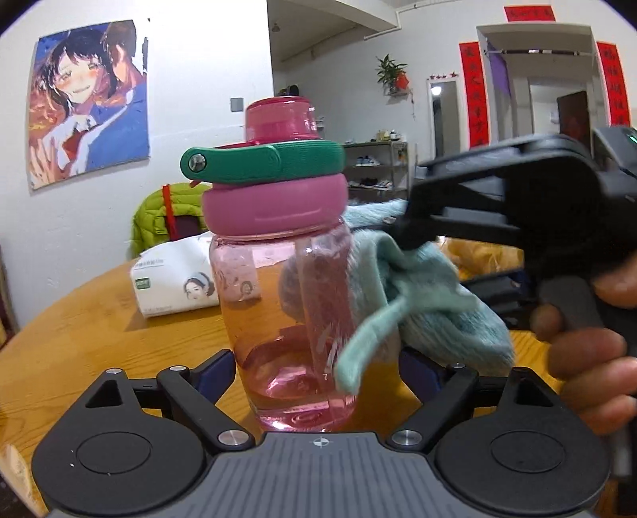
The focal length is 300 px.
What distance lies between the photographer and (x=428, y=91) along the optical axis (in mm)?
2273

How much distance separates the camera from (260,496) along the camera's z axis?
0.139ft

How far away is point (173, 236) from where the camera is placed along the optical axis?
1267mm

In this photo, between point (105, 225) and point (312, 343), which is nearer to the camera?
point (312, 343)

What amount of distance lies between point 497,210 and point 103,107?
5.480 feet

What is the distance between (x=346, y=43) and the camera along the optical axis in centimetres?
263.3

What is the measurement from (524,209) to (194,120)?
1.70 metres

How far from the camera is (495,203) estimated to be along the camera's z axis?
103 mm

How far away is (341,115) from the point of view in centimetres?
309.3

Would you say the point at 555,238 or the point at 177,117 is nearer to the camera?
the point at 555,238

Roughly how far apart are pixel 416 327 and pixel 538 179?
8.1cm

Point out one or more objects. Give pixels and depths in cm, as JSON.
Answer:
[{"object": "towel", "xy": [429, 303], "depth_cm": 12.6}, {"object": "wooden table", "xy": [79, 330], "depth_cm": 29.9}, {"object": "pink bottle", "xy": [291, 310], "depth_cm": 11.2}]

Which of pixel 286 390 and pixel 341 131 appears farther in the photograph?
pixel 341 131

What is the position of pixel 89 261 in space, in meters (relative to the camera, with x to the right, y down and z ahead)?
(-1.175, -0.091, 1.155)

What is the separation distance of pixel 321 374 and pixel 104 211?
1540 millimetres

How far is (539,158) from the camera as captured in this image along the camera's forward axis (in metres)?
0.08

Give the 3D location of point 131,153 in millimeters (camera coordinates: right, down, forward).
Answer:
(-960, -636, 1167)

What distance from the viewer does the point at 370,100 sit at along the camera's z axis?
9.085ft
